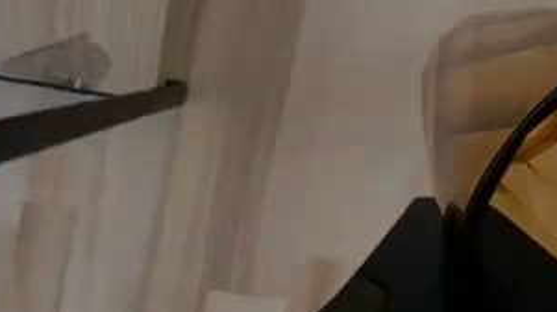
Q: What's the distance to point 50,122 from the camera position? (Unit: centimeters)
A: 17.3
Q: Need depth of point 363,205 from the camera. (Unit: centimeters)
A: 31.4
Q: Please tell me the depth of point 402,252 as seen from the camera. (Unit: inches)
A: 3.2
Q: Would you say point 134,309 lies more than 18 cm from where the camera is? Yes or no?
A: yes
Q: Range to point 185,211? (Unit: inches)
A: 12.7
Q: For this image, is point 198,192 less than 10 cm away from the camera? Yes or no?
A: no
